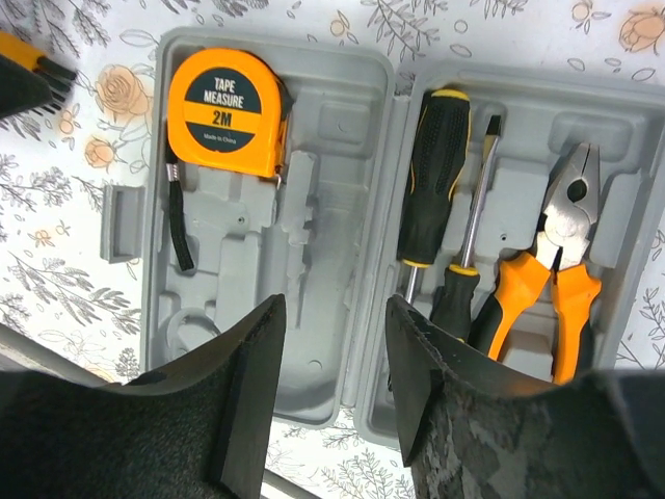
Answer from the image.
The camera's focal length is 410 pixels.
<question>If the gripper's shell got scuffed by the orange tape measure at (230, 104), which side, right or left in the camera's view, would the scuff most likely be on?</question>
<answer>Left</answer>
<question>A vertical line starts at the photo's centre and slides sideways. To reach a side edge without ever crossing the orange tape measure at (230, 104), which way should it slide, left or right?</question>
<answer>Right</answer>
